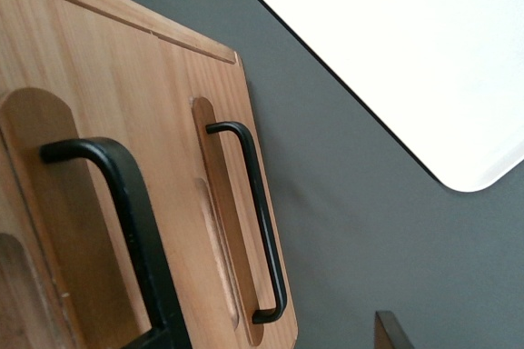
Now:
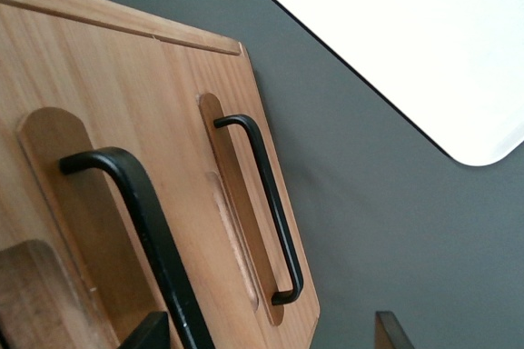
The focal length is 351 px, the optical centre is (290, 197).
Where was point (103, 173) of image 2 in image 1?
[89, 164]
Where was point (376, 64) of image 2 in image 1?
[371, 85]
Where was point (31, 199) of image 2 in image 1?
[3, 187]
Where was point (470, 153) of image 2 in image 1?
[458, 178]
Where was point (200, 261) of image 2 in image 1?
[182, 271]
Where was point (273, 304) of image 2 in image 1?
[254, 322]
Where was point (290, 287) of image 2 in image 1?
[272, 305]
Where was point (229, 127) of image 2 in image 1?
[220, 134]
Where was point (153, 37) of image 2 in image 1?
[151, 33]
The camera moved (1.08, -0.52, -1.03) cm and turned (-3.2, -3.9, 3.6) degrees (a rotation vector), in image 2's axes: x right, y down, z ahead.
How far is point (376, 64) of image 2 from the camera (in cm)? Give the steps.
Match in image 1: (371, 85)
Lens distortion: small
Without the rotation = (371, 85) rotated by (3.2, 3.9, -3.6) degrees = (390, 55)
Parallax in x = 390 - 376 = 14 px
Pixels from centre = 390 - 290 = 100 px
Depth = (focal length * move right - pixels from centre * move ahead) / parallax = (351 * 1.08 - 100 * (-1.03)) / 14 = (379.08 - (-103)) / 14 = 482.08 / 14 = 34.4 cm
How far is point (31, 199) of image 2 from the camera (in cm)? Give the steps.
Match in image 1: (3, 187)
Lens distortion: small
Without the rotation = (3, 187) rotated by (3.2, 3.9, -3.6) degrees = (40, 185)
Parallax in y = 185 - 199 = -14 px
Pixels from centre = 185 - 197 = -12 px
Depth = (focal length * move down - pixels from centre * move ahead) / parallax = (351 * (-0.52) - (-12) * (-1.03)) / (-14) = (-182.52 - 12.36) / (-14) = -194.88 / (-14) = 13.9 cm
